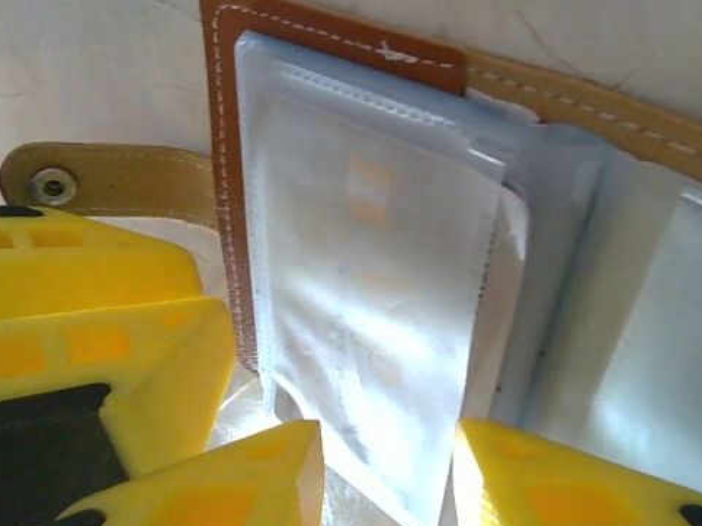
Prompt: Can you tell how far the point at [208, 286] is from the camera in inches? No need to be exact. Answer in a sentence.
Response: The point at [208, 286] sits about 7 inches away.

Prompt: Tell me if the card located at [371, 305] is beyond 7 inches from the camera.
Response: no

Prompt: What's the range from the camera to the point at [666, 334] in inches? No need to be exact. Answer in a sentence.
Response: It's about 3 inches away.

Prompt: Camera distance of the point at [63, 449] in inches? No need to be exact. Tell me briefly.
Response: Somewhere near 3 inches.

Prompt: The point at [529, 108] is how far from the camera in inches? No need to be exact. Tell me briefly.
Response: 3 inches, roughly.

